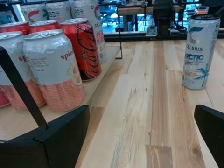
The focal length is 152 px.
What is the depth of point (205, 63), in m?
0.329
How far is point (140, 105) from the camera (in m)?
0.339
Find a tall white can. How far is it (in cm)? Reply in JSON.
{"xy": [199, 51], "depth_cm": 31.4}
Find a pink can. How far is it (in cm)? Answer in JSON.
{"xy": [54, 70], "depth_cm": 22.0}
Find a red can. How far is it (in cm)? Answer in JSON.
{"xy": [85, 49], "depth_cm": 30.5}
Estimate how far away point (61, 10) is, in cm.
35.6
